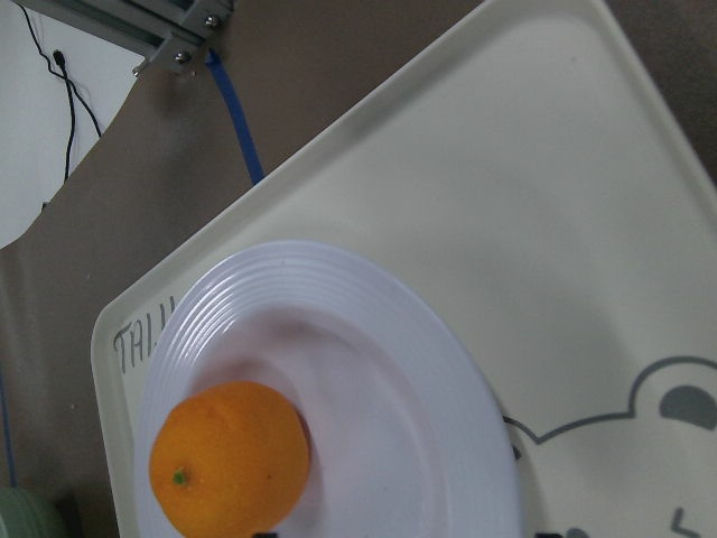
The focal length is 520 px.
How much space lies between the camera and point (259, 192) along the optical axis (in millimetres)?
288

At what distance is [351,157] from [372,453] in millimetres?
143

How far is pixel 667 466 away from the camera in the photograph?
17.3cm

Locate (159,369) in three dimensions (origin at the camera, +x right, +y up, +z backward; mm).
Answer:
(-120, -62, -312)

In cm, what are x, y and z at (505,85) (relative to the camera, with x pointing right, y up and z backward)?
(6.2, 7.6, -21.6)

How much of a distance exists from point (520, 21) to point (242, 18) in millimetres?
184

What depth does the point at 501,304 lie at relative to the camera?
0.211m

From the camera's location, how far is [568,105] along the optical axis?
200mm

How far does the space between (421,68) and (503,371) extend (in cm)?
13.8

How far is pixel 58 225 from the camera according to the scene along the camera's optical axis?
0.454 metres

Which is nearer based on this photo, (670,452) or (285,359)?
(670,452)

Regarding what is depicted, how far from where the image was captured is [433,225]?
0.233m

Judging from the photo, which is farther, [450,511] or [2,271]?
[2,271]

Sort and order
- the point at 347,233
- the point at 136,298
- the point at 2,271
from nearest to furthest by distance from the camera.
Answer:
1. the point at 347,233
2. the point at 136,298
3. the point at 2,271

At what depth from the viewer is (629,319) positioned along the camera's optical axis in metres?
0.183

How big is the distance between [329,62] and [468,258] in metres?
0.135

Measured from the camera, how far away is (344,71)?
271 mm

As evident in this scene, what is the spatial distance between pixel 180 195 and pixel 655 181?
0.281 m

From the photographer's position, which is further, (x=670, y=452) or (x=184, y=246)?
(x=184, y=246)

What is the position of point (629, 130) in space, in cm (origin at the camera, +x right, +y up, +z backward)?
(9.8, 5.0, -18.7)

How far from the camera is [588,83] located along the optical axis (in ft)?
0.644

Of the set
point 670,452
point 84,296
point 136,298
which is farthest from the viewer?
point 84,296

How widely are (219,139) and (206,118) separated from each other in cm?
2.1
